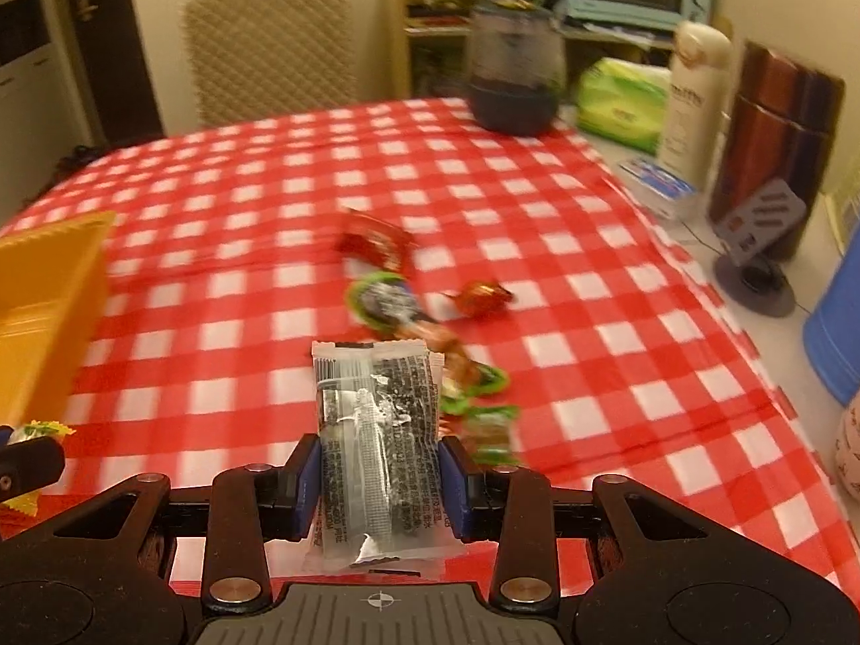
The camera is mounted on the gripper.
1. In a photo editor, should I drag the red wrapper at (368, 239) right or left to bring it horizontally closer to the green tissue pack?
Right
2. Which side should I shove the green tissue pack from, right or left, so it slides out of the frame across the closer side edge?
Left
